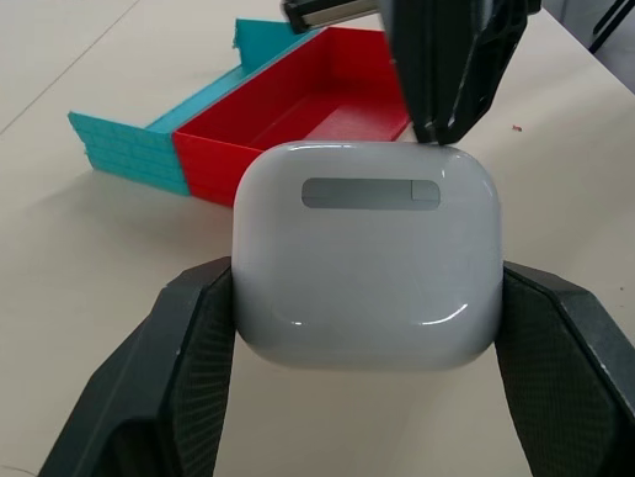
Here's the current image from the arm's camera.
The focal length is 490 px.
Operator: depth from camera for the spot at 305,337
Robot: 0.087 m
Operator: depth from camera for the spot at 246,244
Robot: 0.090 m
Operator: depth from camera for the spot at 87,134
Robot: 0.291 m
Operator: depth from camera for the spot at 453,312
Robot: 0.086 m
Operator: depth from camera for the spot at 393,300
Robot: 0.087 m
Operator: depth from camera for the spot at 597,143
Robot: 0.268 m
